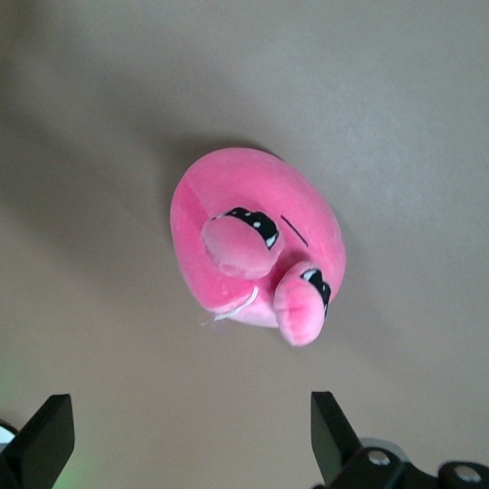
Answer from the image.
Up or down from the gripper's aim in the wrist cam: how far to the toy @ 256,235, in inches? 2.3 inches up
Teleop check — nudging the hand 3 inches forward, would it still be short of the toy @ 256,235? yes
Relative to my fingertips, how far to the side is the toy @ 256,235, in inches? 1.5 inches to the right
